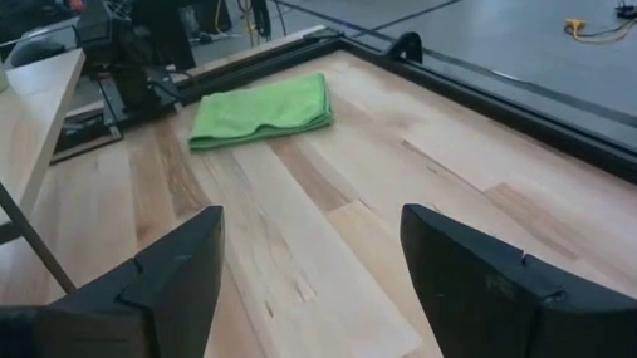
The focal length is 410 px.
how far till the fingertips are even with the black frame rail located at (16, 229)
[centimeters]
~9.4 cm.
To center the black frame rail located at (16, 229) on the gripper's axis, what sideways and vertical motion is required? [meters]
0.150 m to the left; 0.062 m down.
